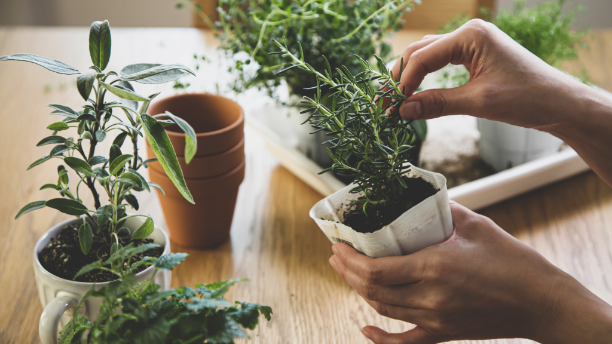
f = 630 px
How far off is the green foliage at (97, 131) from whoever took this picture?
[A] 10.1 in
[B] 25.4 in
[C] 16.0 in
C
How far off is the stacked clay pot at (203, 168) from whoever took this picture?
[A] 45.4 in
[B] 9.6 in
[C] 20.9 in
C
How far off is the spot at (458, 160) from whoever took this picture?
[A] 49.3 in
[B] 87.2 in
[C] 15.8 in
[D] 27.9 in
D
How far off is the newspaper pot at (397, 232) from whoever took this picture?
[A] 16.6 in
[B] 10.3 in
A
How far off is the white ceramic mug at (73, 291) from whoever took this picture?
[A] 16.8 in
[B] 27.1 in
A
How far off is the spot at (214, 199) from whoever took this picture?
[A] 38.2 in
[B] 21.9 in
B
